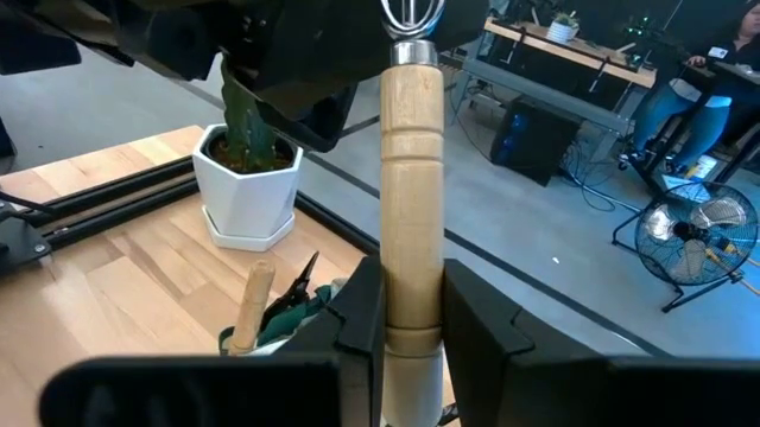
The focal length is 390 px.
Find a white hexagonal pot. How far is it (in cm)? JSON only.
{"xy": [249, 201], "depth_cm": 48.1}
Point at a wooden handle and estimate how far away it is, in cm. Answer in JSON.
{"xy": [263, 271], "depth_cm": 25.8}
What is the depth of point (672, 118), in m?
3.064
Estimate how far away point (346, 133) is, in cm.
274.5
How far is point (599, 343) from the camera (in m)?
1.700
